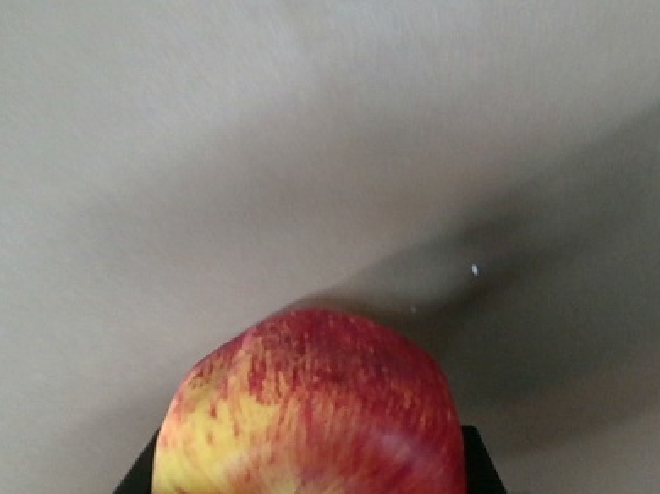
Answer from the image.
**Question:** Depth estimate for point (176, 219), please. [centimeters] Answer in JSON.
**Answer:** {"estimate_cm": 18.0}

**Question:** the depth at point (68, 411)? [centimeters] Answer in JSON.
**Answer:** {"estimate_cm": 19.6}

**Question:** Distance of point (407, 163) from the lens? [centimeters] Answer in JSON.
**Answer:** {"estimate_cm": 17.3}

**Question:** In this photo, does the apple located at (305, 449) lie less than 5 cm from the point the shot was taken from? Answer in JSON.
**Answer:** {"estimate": false}

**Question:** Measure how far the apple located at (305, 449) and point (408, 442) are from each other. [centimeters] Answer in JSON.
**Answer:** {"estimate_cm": 1.9}

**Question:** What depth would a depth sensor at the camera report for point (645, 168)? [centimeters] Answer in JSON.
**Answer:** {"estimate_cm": 16.9}

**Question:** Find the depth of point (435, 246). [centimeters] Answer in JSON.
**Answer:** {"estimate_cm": 17.8}

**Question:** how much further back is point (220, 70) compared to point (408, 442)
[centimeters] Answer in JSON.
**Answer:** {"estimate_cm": 4.8}

